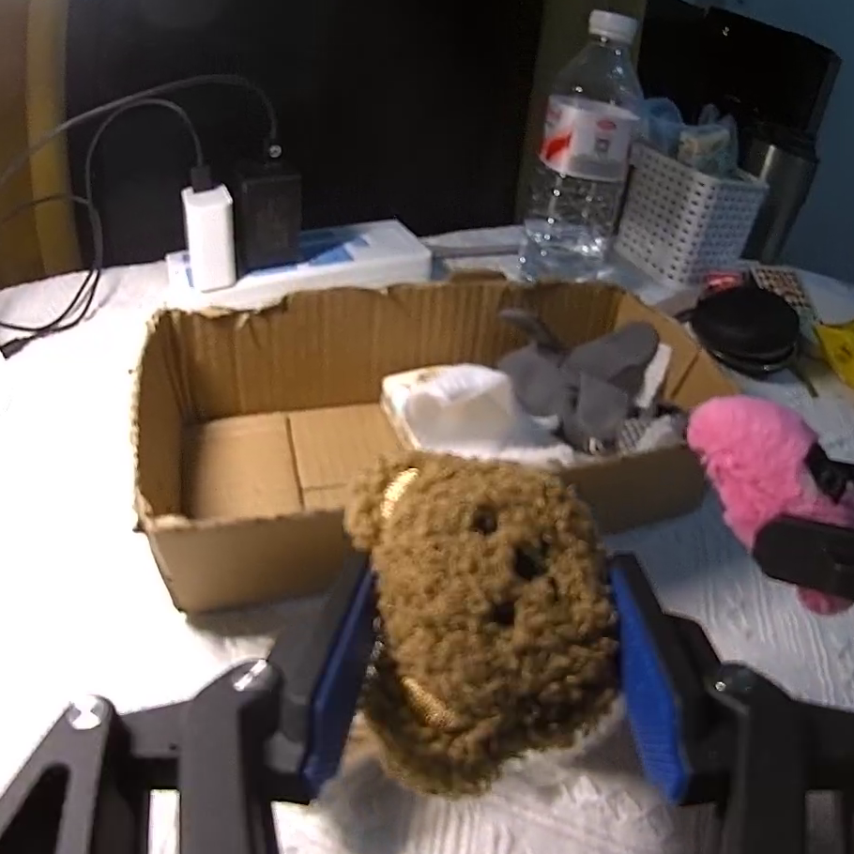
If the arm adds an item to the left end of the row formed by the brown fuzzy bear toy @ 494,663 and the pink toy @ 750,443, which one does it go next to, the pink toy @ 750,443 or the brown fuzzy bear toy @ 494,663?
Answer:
The brown fuzzy bear toy.
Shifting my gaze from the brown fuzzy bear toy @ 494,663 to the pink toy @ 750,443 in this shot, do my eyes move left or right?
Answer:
Right.
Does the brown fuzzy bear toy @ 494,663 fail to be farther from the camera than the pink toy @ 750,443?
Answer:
Yes.
